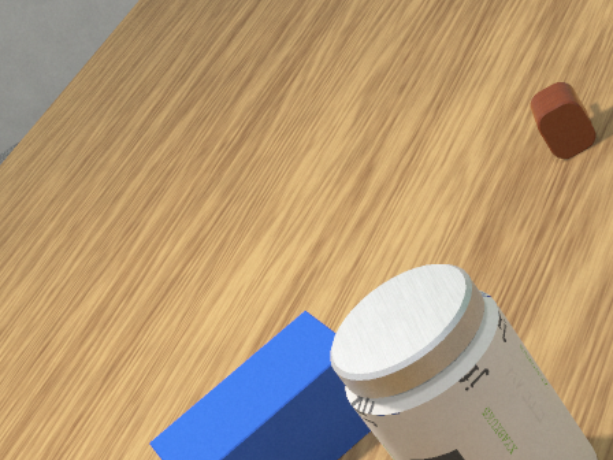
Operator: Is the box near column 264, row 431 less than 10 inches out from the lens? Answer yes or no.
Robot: no
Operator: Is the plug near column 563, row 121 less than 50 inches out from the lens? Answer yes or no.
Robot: yes
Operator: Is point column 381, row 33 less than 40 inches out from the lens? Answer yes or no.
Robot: no
